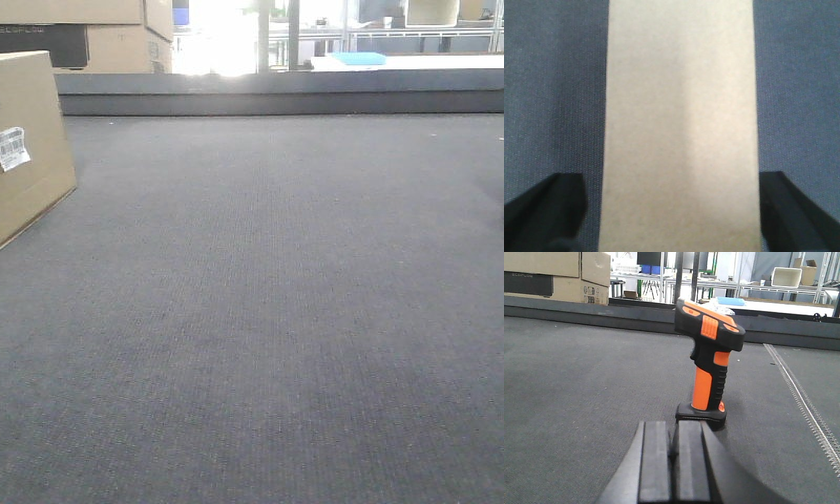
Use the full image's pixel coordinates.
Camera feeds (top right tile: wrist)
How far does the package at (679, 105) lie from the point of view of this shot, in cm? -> Somewhere near 8.4 cm.
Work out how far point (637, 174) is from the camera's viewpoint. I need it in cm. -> Close to 8.0 cm.
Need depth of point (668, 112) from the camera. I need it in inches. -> It's 3.3 in away.
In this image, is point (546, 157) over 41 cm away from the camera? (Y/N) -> N.
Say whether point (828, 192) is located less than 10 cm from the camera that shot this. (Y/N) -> N.
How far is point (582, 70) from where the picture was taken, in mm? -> Approximately 244 mm.
